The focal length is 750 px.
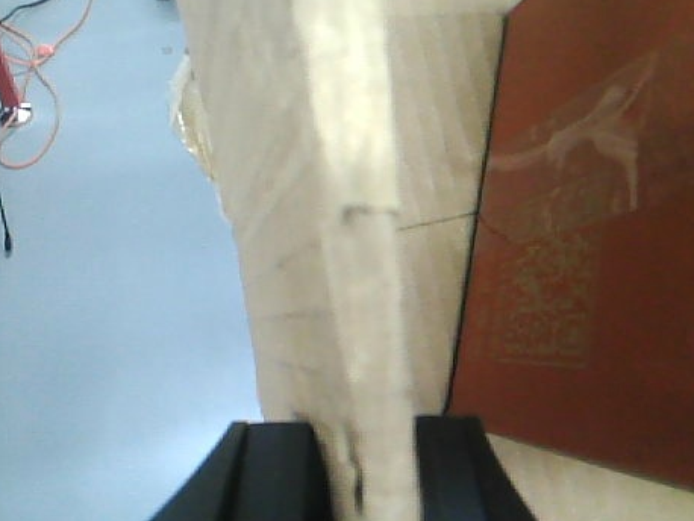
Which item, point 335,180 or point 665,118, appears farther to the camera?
point 665,118

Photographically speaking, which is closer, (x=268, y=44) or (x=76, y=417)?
(x=268, y=44)

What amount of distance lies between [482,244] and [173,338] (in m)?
0.887

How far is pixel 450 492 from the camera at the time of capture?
0.282 ft

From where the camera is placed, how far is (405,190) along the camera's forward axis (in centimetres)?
28.1

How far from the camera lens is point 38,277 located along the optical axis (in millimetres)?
1108

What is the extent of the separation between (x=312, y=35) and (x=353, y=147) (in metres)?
0.012

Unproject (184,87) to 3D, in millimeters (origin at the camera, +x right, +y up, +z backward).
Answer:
(-52, 55, -237)

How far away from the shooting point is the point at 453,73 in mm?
288

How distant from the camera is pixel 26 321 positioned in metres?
1.091

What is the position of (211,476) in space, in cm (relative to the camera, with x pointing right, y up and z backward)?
(-1.7, -2.7, -9.3)

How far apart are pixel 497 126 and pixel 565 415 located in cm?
10.8

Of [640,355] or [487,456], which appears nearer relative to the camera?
[487,456]

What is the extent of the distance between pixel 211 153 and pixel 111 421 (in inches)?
36.65

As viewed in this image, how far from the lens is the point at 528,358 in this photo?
25.1cm

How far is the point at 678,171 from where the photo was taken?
0.222 m

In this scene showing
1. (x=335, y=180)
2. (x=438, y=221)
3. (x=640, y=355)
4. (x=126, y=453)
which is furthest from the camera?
(x=126, y=453)

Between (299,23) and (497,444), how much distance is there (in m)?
0.218

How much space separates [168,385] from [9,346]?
0.769ft

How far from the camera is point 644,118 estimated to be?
0.241 m

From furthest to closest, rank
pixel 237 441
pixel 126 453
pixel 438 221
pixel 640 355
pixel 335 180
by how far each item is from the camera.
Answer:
1. pixel 126 453
2. pixel 438 221
3. pixel 640 355
4. pixel 237 441
5. pixel 335 180

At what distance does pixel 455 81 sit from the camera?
0.288 metres

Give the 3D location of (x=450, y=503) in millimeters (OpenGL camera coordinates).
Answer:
(12, -27, -84)
